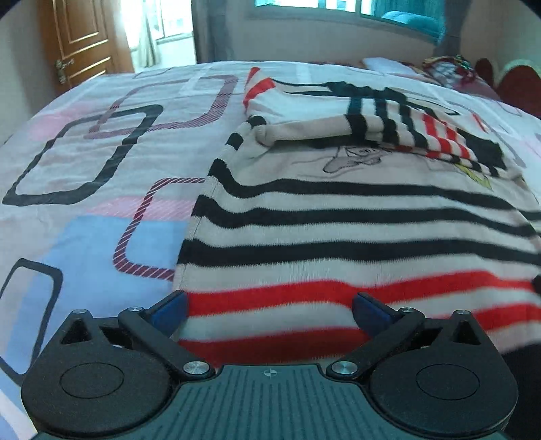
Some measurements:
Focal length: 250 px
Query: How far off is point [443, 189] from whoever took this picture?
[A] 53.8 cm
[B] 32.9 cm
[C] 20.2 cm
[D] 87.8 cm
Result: [C]
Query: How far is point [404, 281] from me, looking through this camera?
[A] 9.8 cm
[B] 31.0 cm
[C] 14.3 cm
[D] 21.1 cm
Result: [C]
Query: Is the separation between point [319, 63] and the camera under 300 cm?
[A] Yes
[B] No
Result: [A]
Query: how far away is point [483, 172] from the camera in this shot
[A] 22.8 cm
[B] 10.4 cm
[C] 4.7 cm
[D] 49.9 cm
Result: [A]
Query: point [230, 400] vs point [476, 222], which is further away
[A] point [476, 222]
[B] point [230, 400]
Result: [A]
